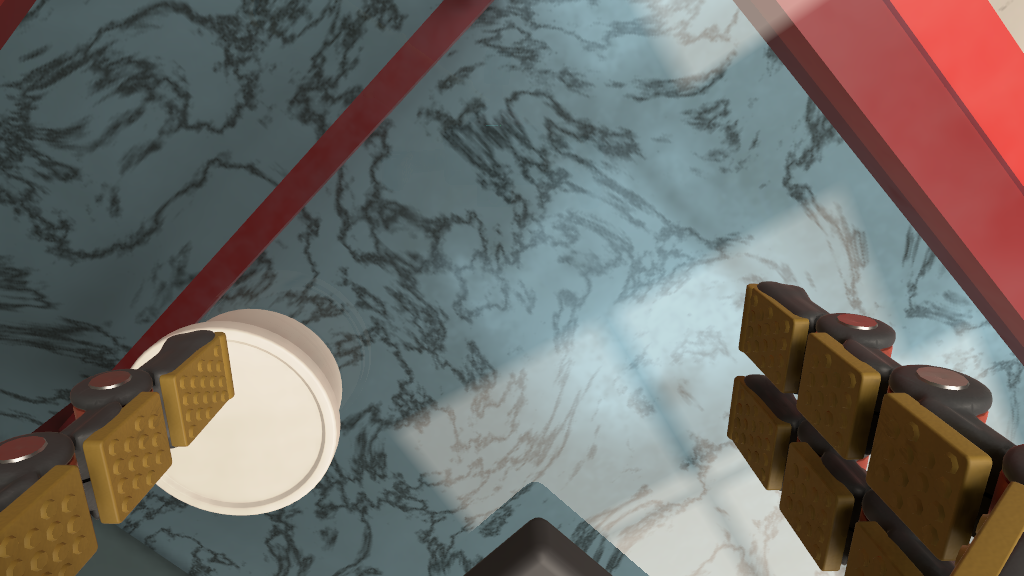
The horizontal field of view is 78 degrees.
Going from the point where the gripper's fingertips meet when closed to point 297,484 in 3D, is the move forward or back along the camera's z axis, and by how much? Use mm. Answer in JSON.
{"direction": "forward", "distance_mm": 142}

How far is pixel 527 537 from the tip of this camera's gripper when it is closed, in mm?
222

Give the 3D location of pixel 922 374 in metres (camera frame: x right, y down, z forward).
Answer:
(0.071, 0.015, 0.109)

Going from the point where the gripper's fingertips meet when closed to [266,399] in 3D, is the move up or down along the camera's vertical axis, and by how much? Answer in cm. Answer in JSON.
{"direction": "down", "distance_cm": 3.3}

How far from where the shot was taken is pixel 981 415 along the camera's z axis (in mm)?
104

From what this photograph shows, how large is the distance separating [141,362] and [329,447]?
9.2 cm

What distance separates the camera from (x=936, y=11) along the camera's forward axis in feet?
0.959

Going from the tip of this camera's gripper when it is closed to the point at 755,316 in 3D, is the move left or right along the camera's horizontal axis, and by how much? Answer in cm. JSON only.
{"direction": "right", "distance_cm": 6.7}

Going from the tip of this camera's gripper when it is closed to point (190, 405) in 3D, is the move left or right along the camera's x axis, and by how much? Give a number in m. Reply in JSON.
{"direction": "left", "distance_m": 0.067}

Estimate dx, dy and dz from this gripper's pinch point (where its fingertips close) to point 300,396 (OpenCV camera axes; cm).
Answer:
(-9.1, 3.1, 12.7)

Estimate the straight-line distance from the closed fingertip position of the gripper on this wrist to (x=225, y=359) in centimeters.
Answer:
6.6

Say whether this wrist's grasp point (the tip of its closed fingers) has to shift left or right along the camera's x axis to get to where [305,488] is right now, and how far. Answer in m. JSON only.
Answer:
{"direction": "left", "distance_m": 0.093}

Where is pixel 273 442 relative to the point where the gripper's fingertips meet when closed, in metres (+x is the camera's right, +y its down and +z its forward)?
(-0.107, 0.054, 0.134)

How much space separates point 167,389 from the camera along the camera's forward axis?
0.456ft

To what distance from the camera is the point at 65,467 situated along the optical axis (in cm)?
10.6

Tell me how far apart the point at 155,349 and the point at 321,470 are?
9.3cm

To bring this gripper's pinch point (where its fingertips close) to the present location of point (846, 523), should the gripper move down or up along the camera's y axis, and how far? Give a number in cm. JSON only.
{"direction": "down", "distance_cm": 2.6}

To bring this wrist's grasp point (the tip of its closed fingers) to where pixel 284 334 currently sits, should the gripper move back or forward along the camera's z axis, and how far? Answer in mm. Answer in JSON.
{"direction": "forward", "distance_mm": 137}

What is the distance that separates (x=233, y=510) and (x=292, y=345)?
0.303 feet

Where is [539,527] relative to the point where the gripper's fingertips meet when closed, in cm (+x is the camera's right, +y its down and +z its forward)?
(2.2, 11.5, 18.9)
